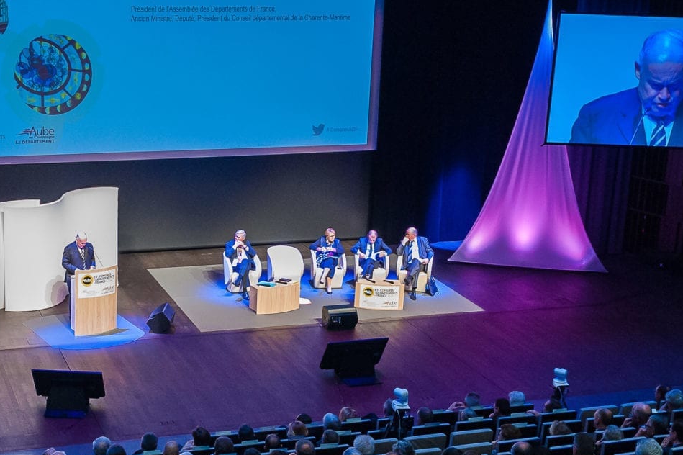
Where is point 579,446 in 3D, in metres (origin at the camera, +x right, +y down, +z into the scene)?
(1.39, 1.30, 7.13)

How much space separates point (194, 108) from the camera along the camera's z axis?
1564 centimetres

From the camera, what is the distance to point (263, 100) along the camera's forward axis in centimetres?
1605

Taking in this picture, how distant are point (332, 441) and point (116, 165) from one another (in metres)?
8.36

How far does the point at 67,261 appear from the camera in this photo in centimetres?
1306

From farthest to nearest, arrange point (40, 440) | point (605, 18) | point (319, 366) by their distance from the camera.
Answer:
point (605, 18), point (319, 366), point (40, 440)

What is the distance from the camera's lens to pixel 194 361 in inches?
481

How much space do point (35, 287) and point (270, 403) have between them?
3.92m

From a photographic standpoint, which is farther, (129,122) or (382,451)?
(129,122)

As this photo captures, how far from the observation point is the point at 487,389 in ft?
39.2

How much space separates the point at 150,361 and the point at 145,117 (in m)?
4.37

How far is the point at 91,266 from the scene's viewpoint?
13106 mm

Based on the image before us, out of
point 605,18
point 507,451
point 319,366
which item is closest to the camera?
point 507,451

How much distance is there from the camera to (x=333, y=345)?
11528 mm

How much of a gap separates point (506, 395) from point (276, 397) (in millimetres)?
2258

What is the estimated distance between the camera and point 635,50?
14819mm

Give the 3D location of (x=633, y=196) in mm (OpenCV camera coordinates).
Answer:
(4352, -447, 18463)

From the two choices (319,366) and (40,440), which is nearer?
(40,440)

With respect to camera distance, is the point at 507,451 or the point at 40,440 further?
the point at 40,440

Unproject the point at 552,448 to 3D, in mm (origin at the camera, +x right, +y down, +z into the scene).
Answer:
(1348, 1428, 7785)

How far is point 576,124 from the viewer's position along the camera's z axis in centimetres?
1512

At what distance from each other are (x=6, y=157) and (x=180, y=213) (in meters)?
2.78

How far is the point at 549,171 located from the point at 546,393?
514 centimetres
